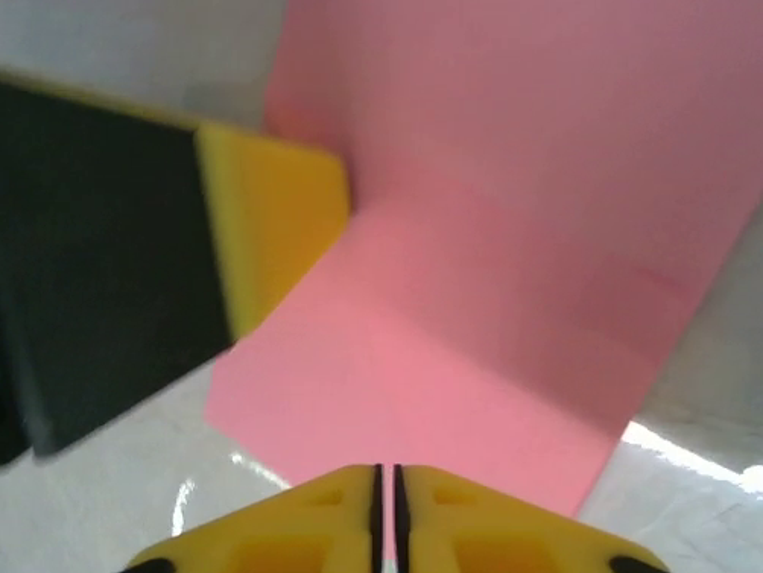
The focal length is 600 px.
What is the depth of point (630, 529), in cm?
11.2
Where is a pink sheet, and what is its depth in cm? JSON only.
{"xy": [563, 93], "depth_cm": 10.0}
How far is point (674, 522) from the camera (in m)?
0.11
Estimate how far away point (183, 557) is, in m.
0.06
